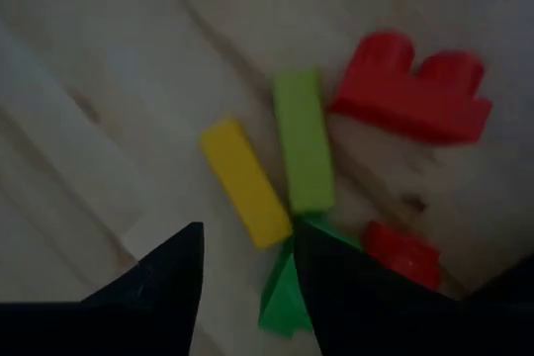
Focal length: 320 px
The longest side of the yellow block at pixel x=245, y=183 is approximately 7.4 centimetres.
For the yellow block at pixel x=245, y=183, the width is 2.4 centimetres.
